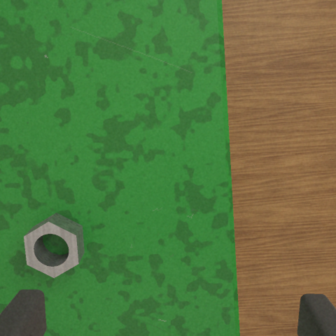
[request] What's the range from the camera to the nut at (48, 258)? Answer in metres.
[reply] 0.155
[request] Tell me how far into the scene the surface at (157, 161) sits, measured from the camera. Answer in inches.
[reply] 5.9
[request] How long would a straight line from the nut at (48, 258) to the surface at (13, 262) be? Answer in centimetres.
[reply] 1.7
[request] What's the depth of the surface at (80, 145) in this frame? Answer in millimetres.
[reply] 150
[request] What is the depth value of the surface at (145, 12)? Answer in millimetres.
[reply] 139
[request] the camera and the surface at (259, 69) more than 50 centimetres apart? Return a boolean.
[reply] true
